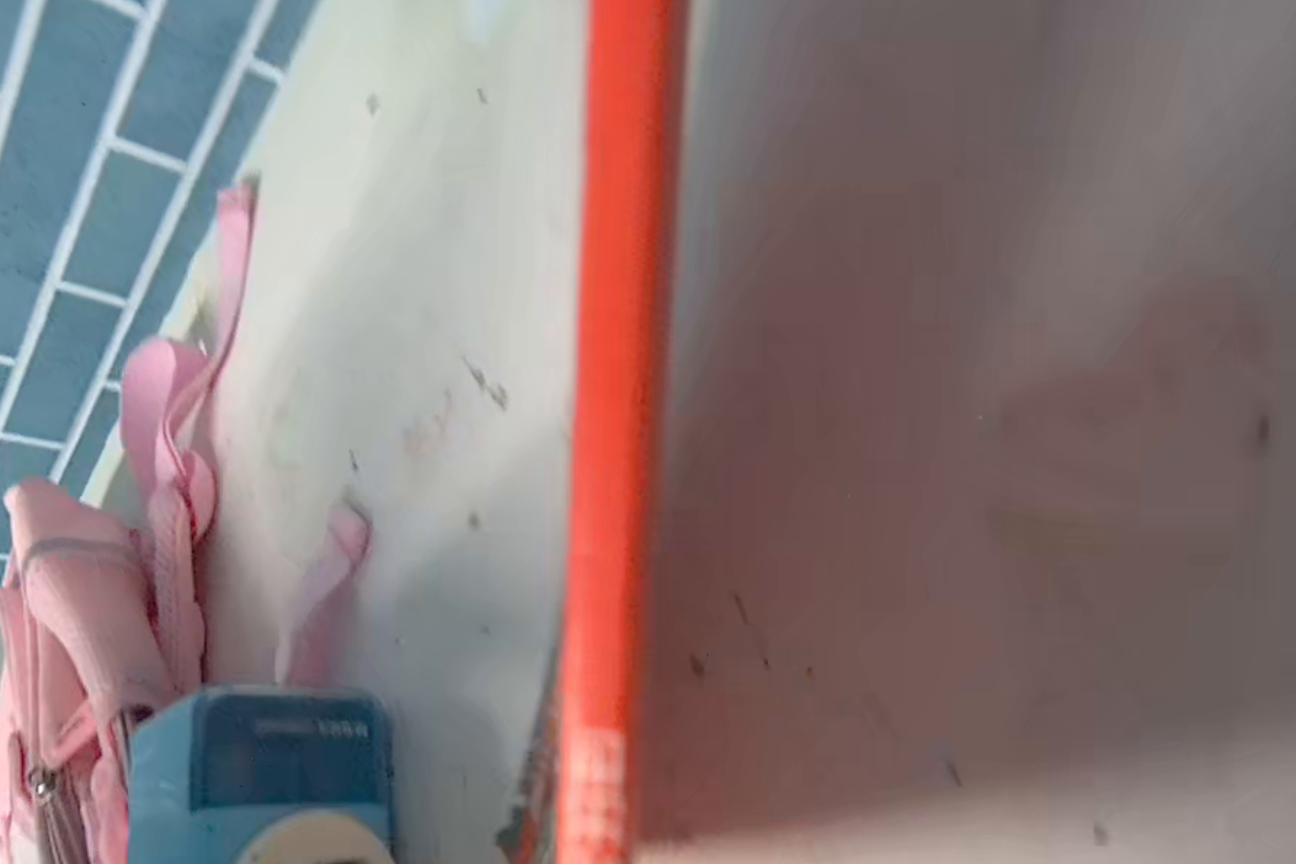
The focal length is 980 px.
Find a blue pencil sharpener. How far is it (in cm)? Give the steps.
Pixel: (259, 770)
Edges: (129, 802), (389, 804)
Apparent size = sqrt((389 - 129)**2 + (804 - 802)**2) = 260 px
Actual size ~ 6.7 cm
Depth = focal length * actual size / apparent size = 980 * 6.7 / 260 = 25.3 cm
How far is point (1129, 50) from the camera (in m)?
0.148
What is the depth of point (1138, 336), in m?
0.142
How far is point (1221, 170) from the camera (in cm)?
13.6
